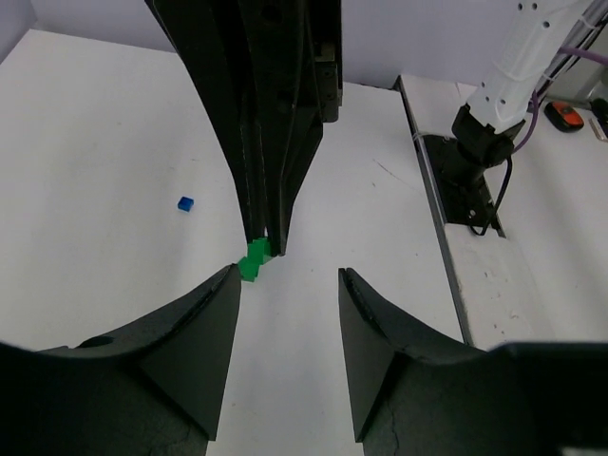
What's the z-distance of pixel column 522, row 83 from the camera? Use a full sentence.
Pixel column 522, row 83 sits 43.1 centimeters from the camera.
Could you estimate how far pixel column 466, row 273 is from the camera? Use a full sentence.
The camera depth at pixel column 466, row 273 is 52.7 centimeters.
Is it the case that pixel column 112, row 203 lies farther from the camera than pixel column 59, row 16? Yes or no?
no
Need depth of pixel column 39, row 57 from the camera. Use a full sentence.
The depth of pixel column 39, row 57 is 61.2 centimeters.
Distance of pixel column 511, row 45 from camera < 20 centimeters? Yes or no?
no
